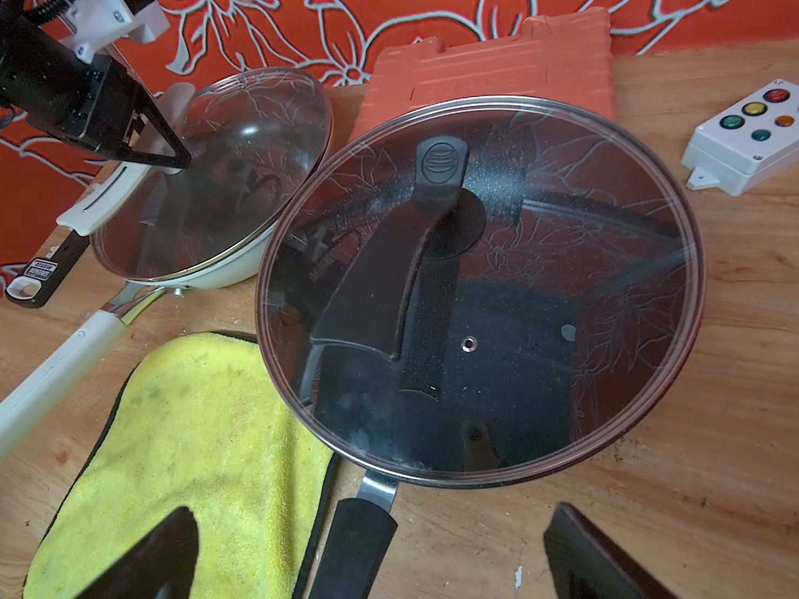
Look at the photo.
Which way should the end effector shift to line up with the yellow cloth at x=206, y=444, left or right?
left
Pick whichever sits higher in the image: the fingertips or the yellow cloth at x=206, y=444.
the yellow cloth at x=206, y=444
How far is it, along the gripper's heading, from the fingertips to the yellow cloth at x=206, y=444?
0.203 meters
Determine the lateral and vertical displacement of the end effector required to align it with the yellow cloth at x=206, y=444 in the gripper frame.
left: 0.166 meters, then down: 0.174 meters
